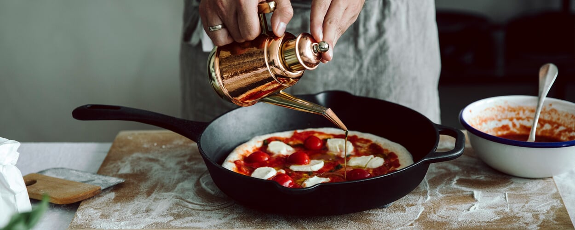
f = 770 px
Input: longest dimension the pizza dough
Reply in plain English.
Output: I make the pizza dough about 0.243 m.
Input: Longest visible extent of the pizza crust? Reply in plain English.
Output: I'd say 0.240 m.
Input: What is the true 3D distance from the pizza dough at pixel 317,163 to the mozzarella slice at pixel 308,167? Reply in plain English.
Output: 0.013 m or so.
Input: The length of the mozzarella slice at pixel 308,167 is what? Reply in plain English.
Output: I'd say 0.043 m.
